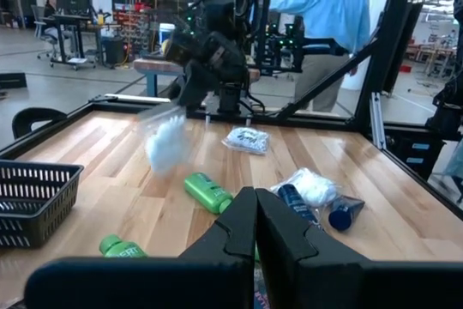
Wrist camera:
Operator: Side of the black basket at column 19, row 193 with respect to the end effector: left or right?
Robot: left
Operator: Side of the green bottle at column 115, row 248 with respect to the end effector: left or right?
Robot: left
Operator: If the end effector travels 30 cm straight along where it's pointed, does it stop short of the green bottle at column 115, row 248?
Robot: no
Operator: How far up or down in the gripper frame must the TCP shift to be aligned with the green bottle at column 115, row 248?
Robot: down: 12.9 cm
